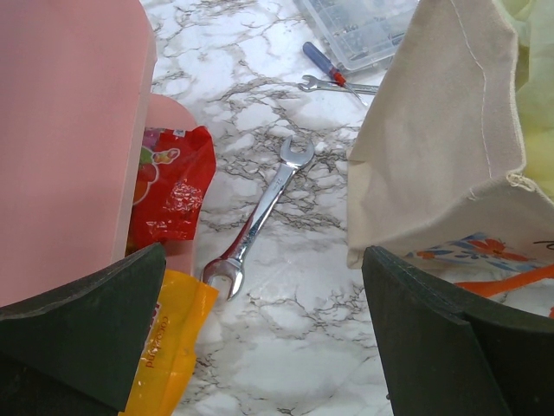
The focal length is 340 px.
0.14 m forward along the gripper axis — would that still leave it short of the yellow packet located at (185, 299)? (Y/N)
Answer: N.
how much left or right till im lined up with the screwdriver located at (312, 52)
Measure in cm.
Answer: 5.4 cm right.
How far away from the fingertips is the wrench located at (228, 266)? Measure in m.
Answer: About 0.248 m.
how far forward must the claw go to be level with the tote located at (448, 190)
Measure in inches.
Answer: About 2.3 in.
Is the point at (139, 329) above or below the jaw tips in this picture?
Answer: Below.
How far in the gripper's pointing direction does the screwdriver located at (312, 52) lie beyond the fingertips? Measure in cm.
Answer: About 39.9 cm.
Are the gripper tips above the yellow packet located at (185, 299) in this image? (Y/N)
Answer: Y.
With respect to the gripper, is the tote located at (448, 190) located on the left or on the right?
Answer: Right.
